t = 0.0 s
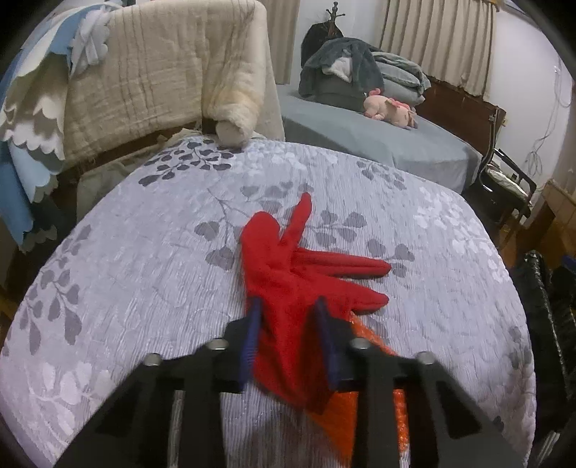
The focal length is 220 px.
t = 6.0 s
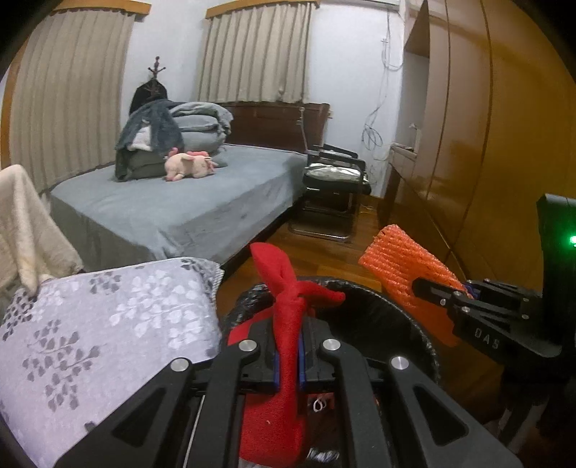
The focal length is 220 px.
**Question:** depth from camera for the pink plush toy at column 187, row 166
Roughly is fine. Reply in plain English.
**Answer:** The image puts the pink plush toy at column 187, row 166 at a depth of 110 centimetres.

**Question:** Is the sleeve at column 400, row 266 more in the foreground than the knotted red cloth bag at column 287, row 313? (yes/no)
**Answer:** no

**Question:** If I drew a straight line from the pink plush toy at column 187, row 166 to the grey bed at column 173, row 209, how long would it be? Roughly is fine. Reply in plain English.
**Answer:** The direct distance between the pink plush toy at column 187, row 166 and the grey bed at column 173, row 209 works out to 49 centimetres.

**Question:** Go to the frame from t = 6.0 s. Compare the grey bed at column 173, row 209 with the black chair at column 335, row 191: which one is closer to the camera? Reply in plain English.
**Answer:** Comparing the grey bed at column 173, row 209 and the black chair at column 335, row 191, the smaller distance from the camera belongs to the grey bed.

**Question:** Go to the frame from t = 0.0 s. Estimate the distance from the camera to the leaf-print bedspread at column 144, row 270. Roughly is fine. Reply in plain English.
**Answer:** The distance from the camera to the leaf-print bedspread at column 144, row 270 is 15 centimetres.

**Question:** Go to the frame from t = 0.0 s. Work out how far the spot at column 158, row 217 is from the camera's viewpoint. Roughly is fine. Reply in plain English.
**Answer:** The camera sees the spot at column 158, row 217 at a depth of 19 centimetres.

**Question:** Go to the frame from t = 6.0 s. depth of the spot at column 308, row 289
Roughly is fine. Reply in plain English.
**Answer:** The spot at column 308, row 289 has a depth from the camera of 13 centimetres.

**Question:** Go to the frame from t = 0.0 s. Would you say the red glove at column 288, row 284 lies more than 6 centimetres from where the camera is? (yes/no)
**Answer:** yes

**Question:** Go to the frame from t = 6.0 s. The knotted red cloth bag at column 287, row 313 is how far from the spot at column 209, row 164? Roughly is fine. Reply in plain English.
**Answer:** Straight-line distance, the spot at column 209, row 164 to the knotted red cloth bag at column 287, row 313: 126 centimetres.

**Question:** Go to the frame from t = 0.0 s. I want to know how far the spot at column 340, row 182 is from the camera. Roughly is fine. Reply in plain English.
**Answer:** The camera sees the spot at column 340, row 182 at a depth of 28 centimetres.

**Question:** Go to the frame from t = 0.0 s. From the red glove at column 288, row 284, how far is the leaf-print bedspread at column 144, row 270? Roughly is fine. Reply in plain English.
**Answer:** A straight line from the red glove at column 288, row 284 to the leaf-print bedspread at column 144, row 270 would be 12 centimetres long.

